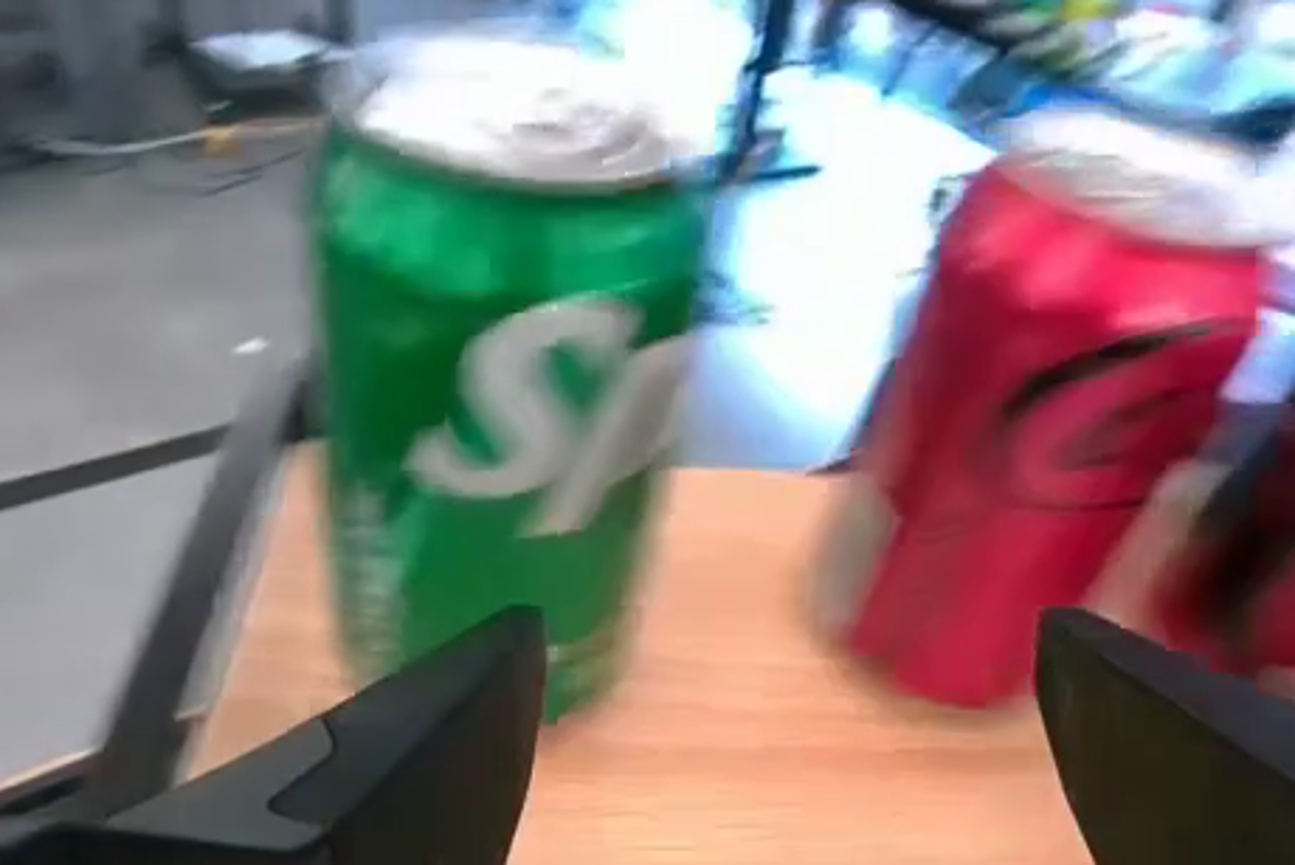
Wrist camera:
Does the width of the red cola can at (1085, 316) exceed 10 centimetres? Answer: no
what's the real distance the red cola can at (1085, 316) to the green can at (510, 215) Answer: 9.1 centimetres
Work out how far the green can at (510, 215) is from the camera's viewpoint. Answer: 11.8 centimetres
What is the real-world size of the red cola can at (1085, 316) at its longest? Answer: 12.1 centimetres
What's the range from the camera to the red cola can at (1085, 316)? Answer: 14.5 centimetres
